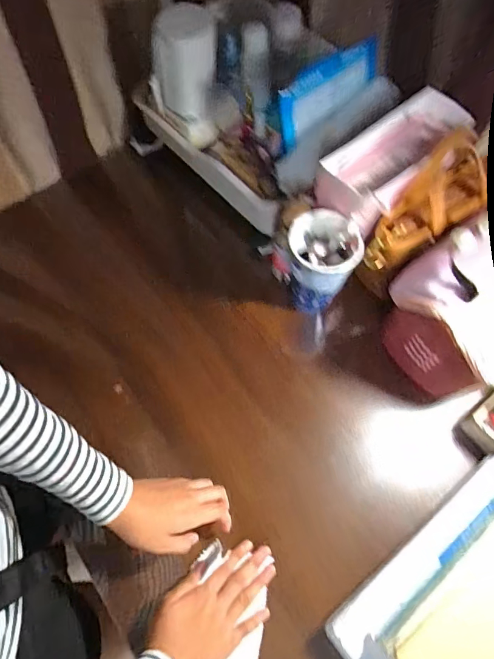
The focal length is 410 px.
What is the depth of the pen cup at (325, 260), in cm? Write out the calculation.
Edges: (318, 208), (318, 313)
Physical span ≈ 14.3 cm
Span in pixels = 313 - 208 = 105 px
Depth = focal length * physical span / span in pixels = 410 * 14.3 / 105 = 55.8 cm
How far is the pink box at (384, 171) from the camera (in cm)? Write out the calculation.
Edges: (444, 94), (331, 209)
Physical span ≈ 20.2 cm
Span in pixels = sqrt((444 - 331)^2 + (209 - 94)^2) = 161 px
Depth = focal length * physical span / span in pixels = 410 * 20.2 / 161 = 51.4 cm
